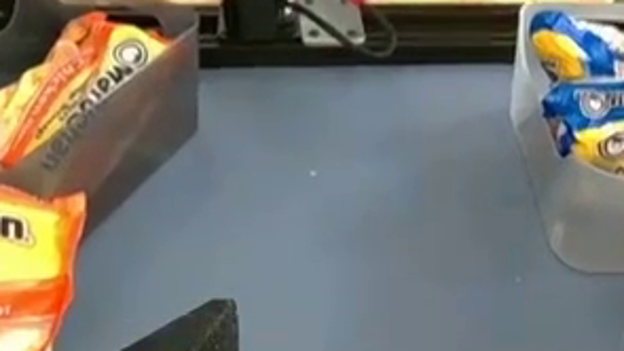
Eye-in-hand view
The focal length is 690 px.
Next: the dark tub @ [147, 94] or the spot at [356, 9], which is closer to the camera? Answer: the dark tub @ [147, 94]
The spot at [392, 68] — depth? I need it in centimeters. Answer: approx. 56.5 cm
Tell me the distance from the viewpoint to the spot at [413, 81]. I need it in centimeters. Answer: approx. 55.1 cm
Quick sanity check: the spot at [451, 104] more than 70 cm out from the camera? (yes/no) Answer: no
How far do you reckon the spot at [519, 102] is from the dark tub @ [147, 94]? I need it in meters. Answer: approx. 0.243 m
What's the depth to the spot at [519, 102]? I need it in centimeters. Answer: approx. 47.1 cm
